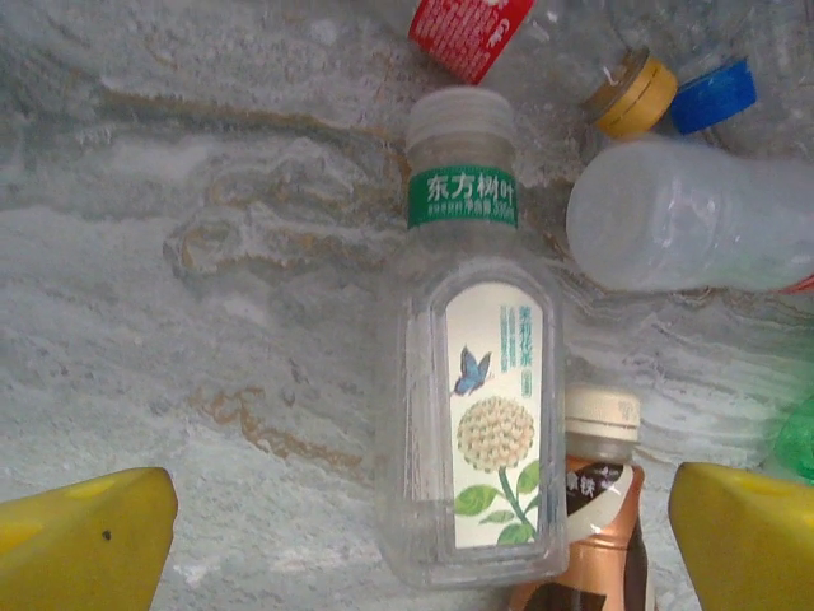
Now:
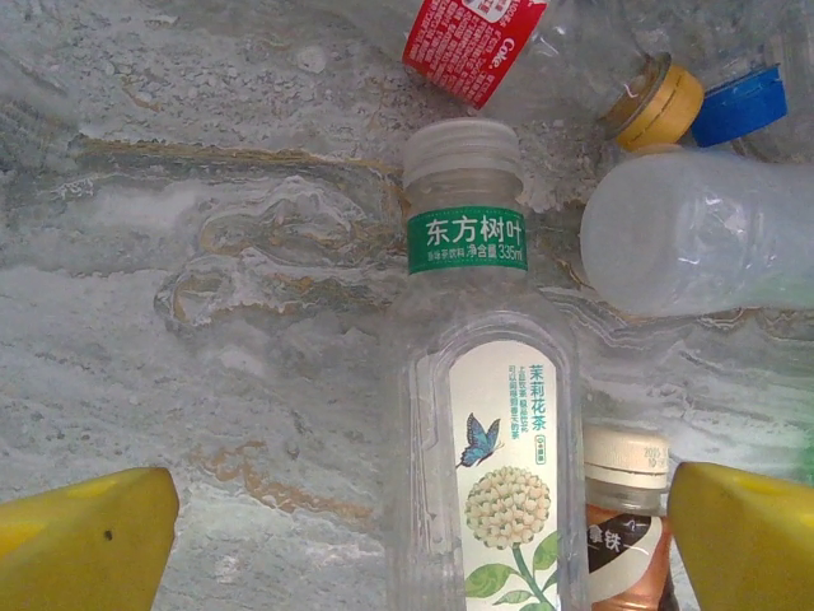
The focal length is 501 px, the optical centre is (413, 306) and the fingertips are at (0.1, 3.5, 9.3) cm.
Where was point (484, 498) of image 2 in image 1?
[474, 424]
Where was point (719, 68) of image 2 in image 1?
[693, 63]
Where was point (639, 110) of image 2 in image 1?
[618, 96]
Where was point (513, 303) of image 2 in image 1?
[505, 252]
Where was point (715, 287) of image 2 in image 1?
[686, 264]
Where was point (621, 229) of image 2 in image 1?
[604, 207]
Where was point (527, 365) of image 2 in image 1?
[516, 306]
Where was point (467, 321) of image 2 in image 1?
[463, 265]
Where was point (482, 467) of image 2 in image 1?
[474, 396]
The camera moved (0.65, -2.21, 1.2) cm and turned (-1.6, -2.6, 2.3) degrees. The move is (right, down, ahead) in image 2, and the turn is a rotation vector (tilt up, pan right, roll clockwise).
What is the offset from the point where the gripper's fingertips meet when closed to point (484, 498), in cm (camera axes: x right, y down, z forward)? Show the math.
Same point in image 1: (474, 424)
Lens distortion: small
Without the rotation = (474, 424) rotated by (1.6, 2.6, -2.3) degrees = (501, 407)
Shift in y = 407 - 498 = -91 px
Pixels from centre = 407 - 306 = 101 px
Depth = (focal length * move down - pixels from centre * move ahead) / shift = (501 * (-2.21) - 101 * 1.2) / (-91) = (-1107.21 - 121.2) / (-91) = -1228.41 / (-91) = 13.5 cm
Right of the camera = (x - centre x) * depth / focal length = (484 - 413) * 13.5 / 501 = 1.9 cm
Down from the camera = (y - centre y) * depth / focal length = (498 - 306) * 13.5 / 501 = 5.2 cm
Offset = (right, down, depth) - fingertips = (1.9, 5.2, 13.5) - (0.1, 3.5, 9.3) = (1.8, 1.7, 4.2) cm
Between the fingers? no
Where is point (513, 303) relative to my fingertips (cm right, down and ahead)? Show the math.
Same point in image 1: (505, 252)
Lens distortion: small
Without the rotation = (505, 252) rotated by (1.6, 2.6, -2.3) degrees = (527, 233)
Shift in y = 233 - 303 = -70 px
Pixels from centre = 233 - 306 = -73 px
Depth = (focal length * move down - pixels from centre * move ahead) / shift = (501 * (-2.21) - (-73) * 1.2) / (-70) = (-1107.21 - (-87.6)) / (-70) = -1019.61 / (-70) = 14.6 cm
Right of the camera = (x - centre x) * depth / focal length = (513 - 413) * 14.6 / 501 = 2.9 cm
Down from the camera = (y - centre y) * depth / focal length = (303 - 306) * 14.6 / 501 = -0.1 cm
Offset = (right, down, depth) - fingertips = (2.9, -0.1, 14.6) - (0.1, 3.5, 9.3) = (2.8, -3.6, 5.3) cm
Between the fingers? no
